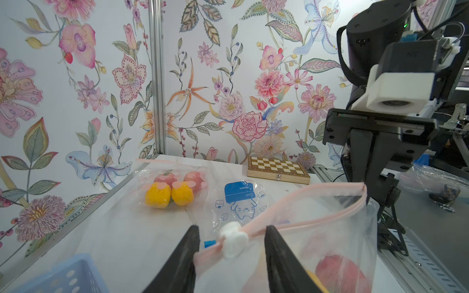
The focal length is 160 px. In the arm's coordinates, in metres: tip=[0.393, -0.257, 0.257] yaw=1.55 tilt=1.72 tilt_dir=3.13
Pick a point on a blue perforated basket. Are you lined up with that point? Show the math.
Blue perforated basket: pixel (74, 277)
Where the gripper would land, going straight down: (232, 235)
Error right in the image ~ -0.214 m
Error up in the image ~ 0.091 m (measured parallel to the ground, though from here the point appears below the landing spot)
Image right, in the arm's axes = (cos(yaw), sin(yaw)) = (cos(1.55), sin(1.55)) = (0.021, 1.000)
Image up, in the arm's axes = (-sin(yaw), cos(yaw)) = (-1.000, 0.021)
Move = error right * image right + error up * image up = -0.214 * (0.021, 1.000) + 0.091 * (-1.000, 0.021) = (-0.095, -0.212) m
Target = tip + move = (0.393, -0.257) + (-0.095, -0.212) = (0.298, -0.469) m
Distance to move = sqrt((-0.095)**2 + (-0.212)**2) = 0.232 m
Lined up (within 0.02 m)? 0.232 >= 0.02, so no
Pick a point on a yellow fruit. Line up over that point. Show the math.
Yellow fruit: pixel (158, 193)
Where the gripper would land, going straight down: (232, 235)
Error right in the image ~ -0.177 m
Error up in the image ~ 0.285 m
Image right, in the arm's axes = (cos(yaw), sin(yaw)) = (cos(1.55), sin(1.55)) = (0.021, 1.000)
Image up, in the arm's axes = (-sin(yaw), cos(yaw)) = (-1.000, 0.021)
Move = error right * image right + error up * image up = -0.177 * (0.021, 1.000) + 0.285 * (-1.000, 0.021) = (-0.289, -0.171) m
Target = tip + move = (0.393, -0.257) + (-0.289, -0.171) = (0.104, -0.428) m
Distance to move = sqrt((-0.289)**2 + (-0.171)**2) = 0.336 m
Lined up already (within 0.02 m)? 0.336 >= 0.02, so no
